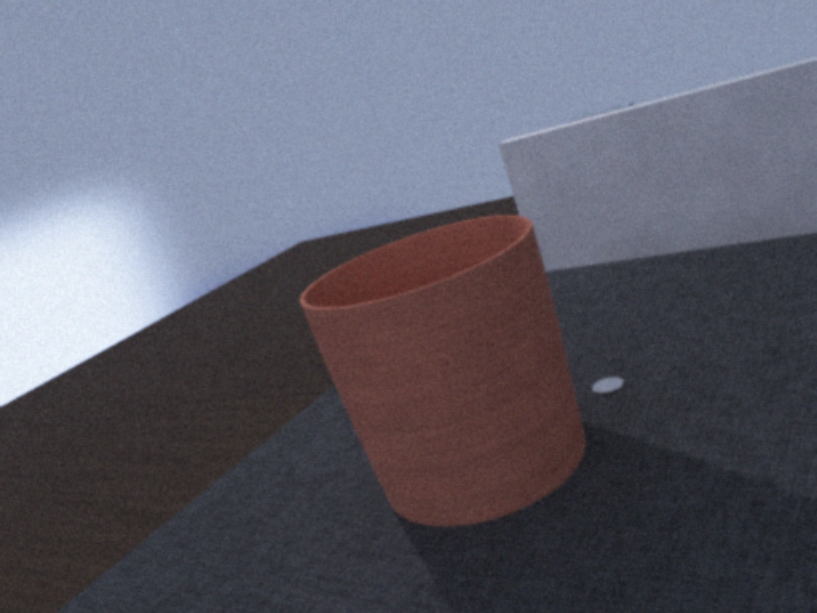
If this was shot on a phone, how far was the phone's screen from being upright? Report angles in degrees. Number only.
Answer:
16
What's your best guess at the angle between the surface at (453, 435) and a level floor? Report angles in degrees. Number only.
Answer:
87
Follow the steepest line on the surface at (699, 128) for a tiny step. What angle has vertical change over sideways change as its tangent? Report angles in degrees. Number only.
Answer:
90
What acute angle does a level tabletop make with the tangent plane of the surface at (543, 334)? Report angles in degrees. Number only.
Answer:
88
